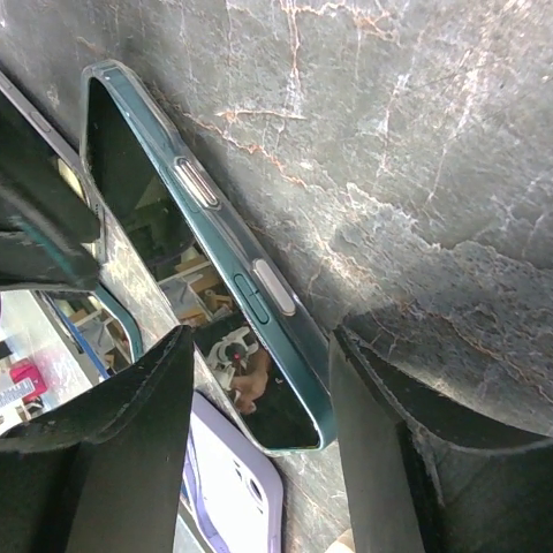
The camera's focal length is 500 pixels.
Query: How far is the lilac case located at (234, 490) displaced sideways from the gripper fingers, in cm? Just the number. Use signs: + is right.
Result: -1.8
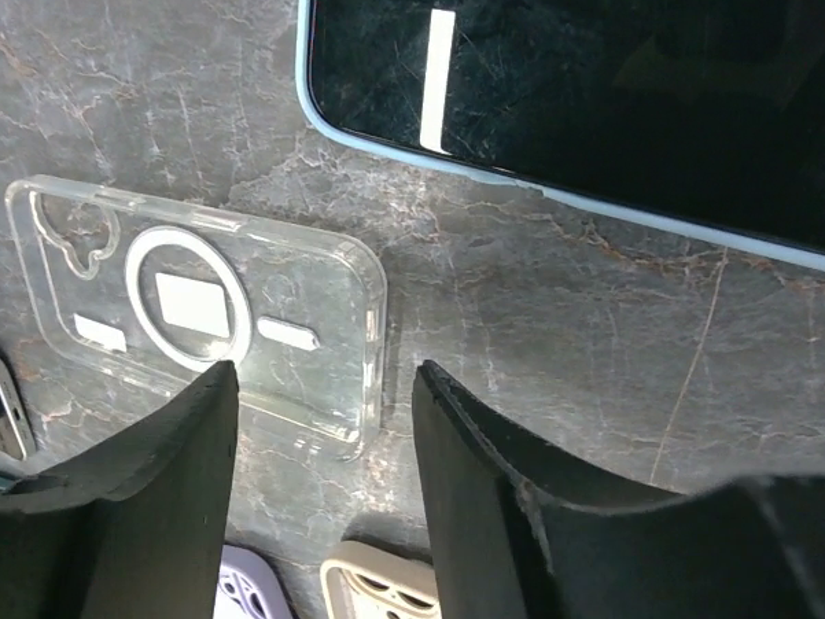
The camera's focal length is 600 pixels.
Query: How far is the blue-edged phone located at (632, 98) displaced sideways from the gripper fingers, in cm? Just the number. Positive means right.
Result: 5.7
